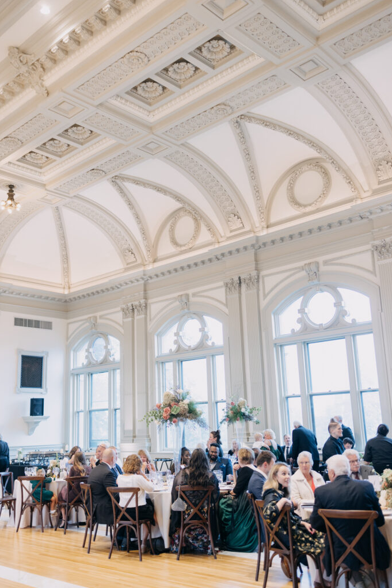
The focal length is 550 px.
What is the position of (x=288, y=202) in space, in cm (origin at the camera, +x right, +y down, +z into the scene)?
(184, -183, 1105)

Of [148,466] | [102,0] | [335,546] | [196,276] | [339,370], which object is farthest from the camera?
[196,276]

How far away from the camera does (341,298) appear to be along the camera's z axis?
1014 centimetres

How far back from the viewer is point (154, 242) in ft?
44.6

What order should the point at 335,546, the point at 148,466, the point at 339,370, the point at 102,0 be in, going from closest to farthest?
the point at 335,546 → the point at 102,0 → the point at 148,466 → the point at 339,370

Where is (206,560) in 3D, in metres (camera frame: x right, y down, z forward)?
(0.12, 3.06, 6.33)

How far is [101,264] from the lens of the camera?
588 inches

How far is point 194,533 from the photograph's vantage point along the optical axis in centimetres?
666

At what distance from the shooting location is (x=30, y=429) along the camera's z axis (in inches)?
554

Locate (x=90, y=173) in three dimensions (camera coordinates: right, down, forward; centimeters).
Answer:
(-201, -230, 1050)

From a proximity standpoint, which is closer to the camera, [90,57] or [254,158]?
[90,57]

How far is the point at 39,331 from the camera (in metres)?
14.9

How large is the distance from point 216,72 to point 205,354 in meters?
6.39

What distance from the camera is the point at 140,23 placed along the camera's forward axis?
6517 mm

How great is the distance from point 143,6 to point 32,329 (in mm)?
10119

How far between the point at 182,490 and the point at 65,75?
553 cm

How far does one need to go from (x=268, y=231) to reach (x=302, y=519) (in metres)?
7.01

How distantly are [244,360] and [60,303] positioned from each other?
6.60m

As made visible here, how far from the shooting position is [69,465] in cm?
981

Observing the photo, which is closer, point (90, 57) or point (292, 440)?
point (90, 57)

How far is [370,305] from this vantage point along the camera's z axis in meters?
9.56

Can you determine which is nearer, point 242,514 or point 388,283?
point 242,514

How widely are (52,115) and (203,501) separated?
19.0 feet
